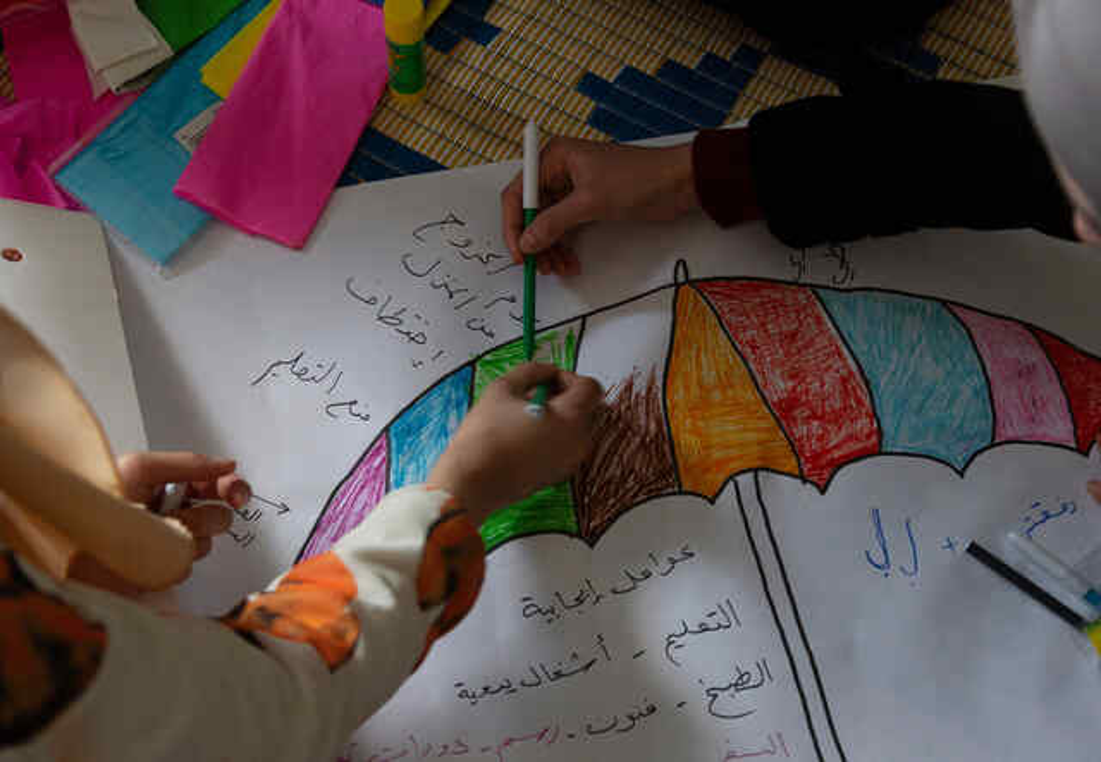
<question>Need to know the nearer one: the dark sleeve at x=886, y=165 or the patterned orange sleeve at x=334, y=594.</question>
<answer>patterned orange sleeve</answer>
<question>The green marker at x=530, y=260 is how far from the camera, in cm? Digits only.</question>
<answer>71.2</answer>
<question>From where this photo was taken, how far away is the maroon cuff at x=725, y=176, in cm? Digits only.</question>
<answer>71.2</answer>
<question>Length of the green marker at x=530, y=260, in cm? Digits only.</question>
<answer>18.2</answer>
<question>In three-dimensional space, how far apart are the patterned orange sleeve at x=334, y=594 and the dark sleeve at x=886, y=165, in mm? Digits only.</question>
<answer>410</answer>
